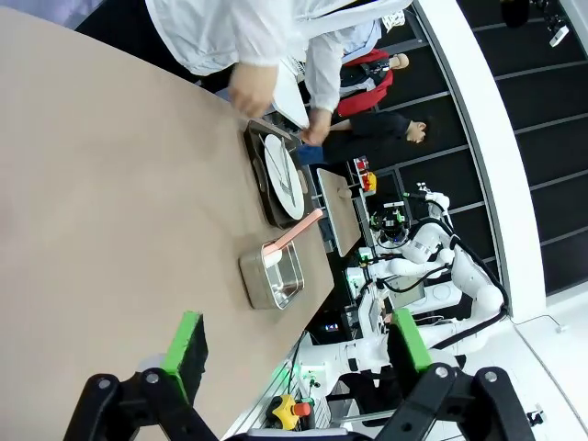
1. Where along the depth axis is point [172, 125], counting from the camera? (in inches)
20.3 in or so.
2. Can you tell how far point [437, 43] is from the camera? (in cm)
369.6 cm.
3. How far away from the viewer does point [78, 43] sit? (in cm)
About 33.3 cm from the camera.
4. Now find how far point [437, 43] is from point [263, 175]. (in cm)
I'd say 420.6 cm.
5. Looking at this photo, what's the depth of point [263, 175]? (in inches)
Somewhere near 31.5 in.
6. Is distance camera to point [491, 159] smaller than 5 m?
Yes.
